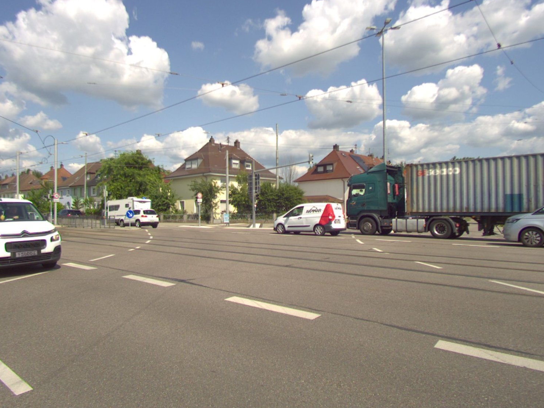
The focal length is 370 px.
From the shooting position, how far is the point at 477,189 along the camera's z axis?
1746 centimetres

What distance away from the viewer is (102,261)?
10.0m

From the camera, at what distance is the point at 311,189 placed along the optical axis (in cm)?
5838

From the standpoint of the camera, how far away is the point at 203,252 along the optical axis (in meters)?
12.9

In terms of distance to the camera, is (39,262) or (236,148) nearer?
(39,262)

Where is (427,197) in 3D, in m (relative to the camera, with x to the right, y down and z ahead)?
(7.66, -0.34, 18.78)

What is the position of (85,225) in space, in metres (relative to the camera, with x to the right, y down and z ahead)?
(-15.06, 1.67, 28.51)

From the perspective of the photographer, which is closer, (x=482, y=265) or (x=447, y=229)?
(x=482, y=265)

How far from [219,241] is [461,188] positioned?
1170 centimetres

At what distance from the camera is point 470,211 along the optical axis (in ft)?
57.6

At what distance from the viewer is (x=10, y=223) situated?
340 inches

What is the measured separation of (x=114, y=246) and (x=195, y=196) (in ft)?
93.4

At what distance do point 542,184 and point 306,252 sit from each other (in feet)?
35.4

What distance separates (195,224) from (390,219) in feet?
92.3

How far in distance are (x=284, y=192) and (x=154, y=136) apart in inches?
1031

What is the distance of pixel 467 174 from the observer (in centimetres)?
1772

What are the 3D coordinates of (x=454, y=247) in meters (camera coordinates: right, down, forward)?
(6.41, 1.50, 13.49)

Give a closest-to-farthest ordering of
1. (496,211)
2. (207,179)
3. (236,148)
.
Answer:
1. (496,211)
2. (207,179)
3. (236,148)

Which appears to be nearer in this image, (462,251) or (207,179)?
(462,251)

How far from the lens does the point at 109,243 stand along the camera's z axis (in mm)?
16684

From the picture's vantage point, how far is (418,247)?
1358cm

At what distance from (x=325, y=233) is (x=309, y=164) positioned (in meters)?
13.7

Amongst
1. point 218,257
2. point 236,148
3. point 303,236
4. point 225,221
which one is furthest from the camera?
point 236,148
